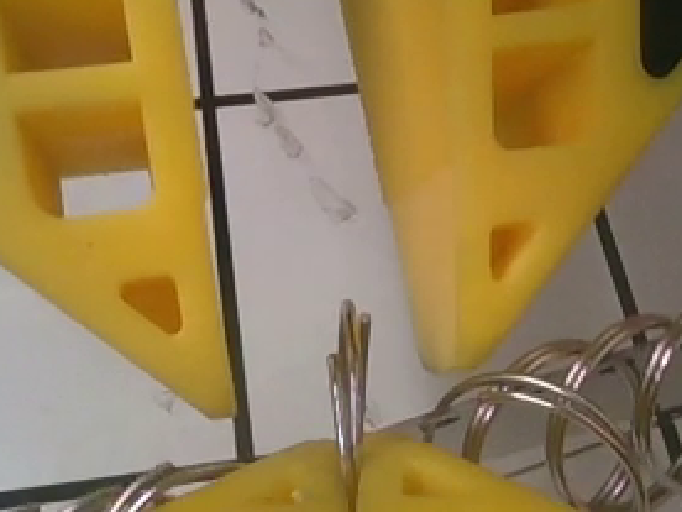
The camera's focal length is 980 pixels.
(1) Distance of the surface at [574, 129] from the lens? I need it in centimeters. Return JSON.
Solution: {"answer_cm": 10.0}
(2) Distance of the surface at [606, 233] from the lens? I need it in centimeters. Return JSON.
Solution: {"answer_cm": 26.0}
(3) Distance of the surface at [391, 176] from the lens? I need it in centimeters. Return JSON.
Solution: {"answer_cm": 11.9}
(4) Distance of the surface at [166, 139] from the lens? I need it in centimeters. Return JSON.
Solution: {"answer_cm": 8.6}
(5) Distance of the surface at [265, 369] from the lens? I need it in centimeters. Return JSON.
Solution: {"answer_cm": 23.9}
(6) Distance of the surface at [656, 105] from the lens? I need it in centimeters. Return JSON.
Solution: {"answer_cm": 9.7}
